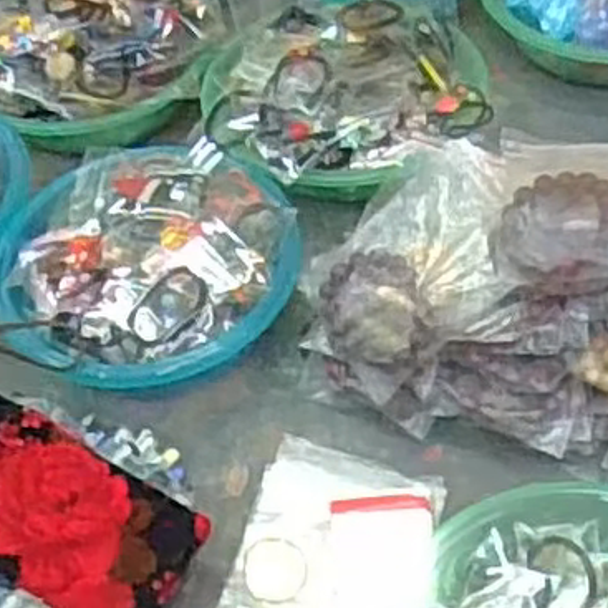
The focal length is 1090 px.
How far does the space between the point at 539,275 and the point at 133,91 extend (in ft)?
1.368

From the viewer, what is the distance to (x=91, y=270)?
795 millimetres

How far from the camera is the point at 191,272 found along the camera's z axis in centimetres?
77.4

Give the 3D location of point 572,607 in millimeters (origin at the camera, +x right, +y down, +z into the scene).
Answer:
(153, 173, 621)

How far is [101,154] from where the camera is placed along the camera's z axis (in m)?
0.881

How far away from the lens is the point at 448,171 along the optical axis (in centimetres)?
78.2

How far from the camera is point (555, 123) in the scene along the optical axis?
98.7cm

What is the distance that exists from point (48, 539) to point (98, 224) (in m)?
0.253

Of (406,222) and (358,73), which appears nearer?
(406,222)

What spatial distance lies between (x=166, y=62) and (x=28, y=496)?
1.448 feet

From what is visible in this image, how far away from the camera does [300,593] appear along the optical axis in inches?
27.98

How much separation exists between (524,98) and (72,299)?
1.537 ft

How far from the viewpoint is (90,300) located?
2.633 feet

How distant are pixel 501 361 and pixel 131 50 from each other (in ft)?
1.447

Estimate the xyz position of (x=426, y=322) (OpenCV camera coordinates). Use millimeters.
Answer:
(84, 12, 742)

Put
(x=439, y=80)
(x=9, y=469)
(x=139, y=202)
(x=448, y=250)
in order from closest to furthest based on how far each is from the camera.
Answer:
1. (x=9, y=469)
2. (x=448, y=250)
3. (x=139, y=202)
4. (x=439, y=80)

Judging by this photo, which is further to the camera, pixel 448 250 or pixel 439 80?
pixel 439 80

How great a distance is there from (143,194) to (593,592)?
43.7 cm

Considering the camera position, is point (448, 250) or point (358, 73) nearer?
point (448, 250)

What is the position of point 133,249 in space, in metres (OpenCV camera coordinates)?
(-0.125, -0.040, 0.803)

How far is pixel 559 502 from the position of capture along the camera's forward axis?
2.182 feet

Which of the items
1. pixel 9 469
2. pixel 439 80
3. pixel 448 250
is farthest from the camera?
pixel 439 80

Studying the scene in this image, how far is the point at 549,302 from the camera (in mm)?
733
